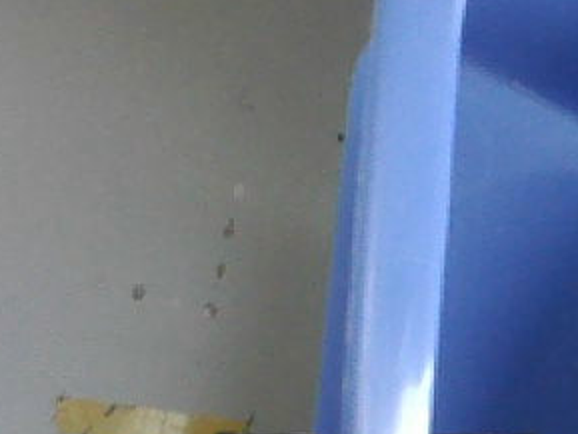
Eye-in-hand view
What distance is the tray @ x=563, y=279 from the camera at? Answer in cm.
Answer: 20.1 cm
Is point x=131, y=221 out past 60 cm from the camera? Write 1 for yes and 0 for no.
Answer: 1
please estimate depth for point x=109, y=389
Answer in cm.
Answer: 105.0 cm
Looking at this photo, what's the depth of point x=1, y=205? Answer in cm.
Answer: 114.0 cm
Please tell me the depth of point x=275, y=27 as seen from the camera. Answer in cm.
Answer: 137.5 cm
